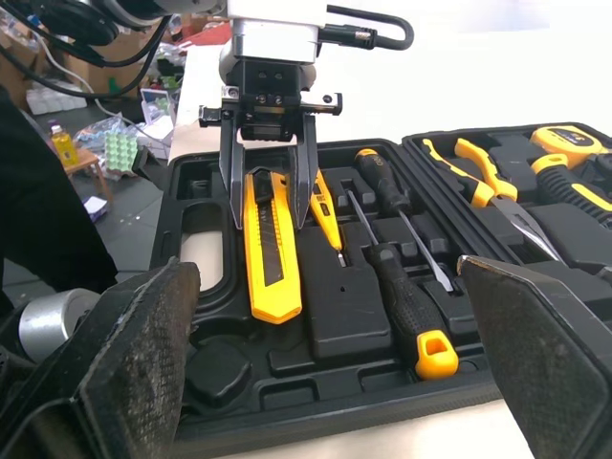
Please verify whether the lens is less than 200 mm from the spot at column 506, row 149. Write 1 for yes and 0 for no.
0
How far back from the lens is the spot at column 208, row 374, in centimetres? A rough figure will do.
That's 17 cm.
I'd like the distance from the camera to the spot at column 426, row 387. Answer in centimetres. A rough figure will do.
That's 16 cm.
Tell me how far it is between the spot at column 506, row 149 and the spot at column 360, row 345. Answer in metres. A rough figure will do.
My estimate is 0.24 m.
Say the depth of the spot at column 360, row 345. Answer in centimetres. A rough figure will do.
The camera is 18 cm from the spot at column 360, row 345.
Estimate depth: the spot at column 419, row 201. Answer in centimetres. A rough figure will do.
Its depth is about 27 cm.
